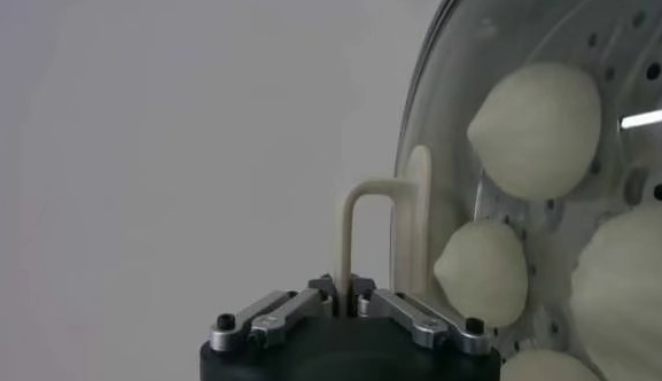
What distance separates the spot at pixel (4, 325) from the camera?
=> 46.4 cm.
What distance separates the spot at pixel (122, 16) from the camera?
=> 49.2 cm.
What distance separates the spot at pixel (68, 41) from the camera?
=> 48.2 cm.
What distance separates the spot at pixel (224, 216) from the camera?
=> 50.9 cm.
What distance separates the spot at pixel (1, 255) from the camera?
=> 46.8 cm.
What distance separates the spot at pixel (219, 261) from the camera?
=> 50.8 cm.
